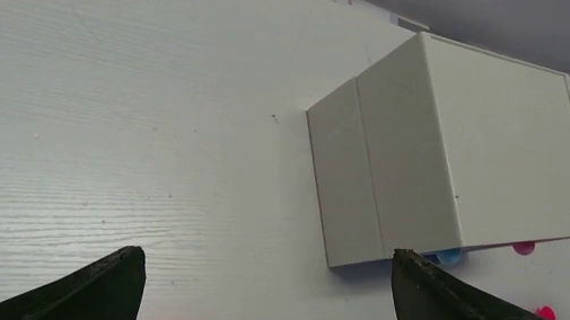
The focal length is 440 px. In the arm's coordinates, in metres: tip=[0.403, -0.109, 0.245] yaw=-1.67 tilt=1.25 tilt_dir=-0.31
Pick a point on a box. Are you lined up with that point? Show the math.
Box: pixel (459, 160)
Going straight down, the gripper lands at: (114, 306)
Offset right in the picture ≈ 0.206 m
Offset up in the picture ≈ 0.109 m
Picture right, in the arm's axes = (cos(yaw), sin(yaw)) = (cos(-1.67), sin(-1.67)) = (-0.099, -0.995)
Picture up, in the arm's axes = (-sin(yaw), cos(yaw)) = (0.995, -0.099)
Move = offset right × picture right + offset up × picture up = 0.206 × (-0.099, -0.995) + 0.109 × (0.995, -0.099) = (0.088, -0.216) m
Goal = tip + move = (0.403, -0.109) + (0.088, -0.216) = (0.491, -0.325) m
Length of the move = √(0.088² + (-0.216)²) = 0.233 m
Lined up (within 0.02 m)? 0.233 ≥ 0.02, so no
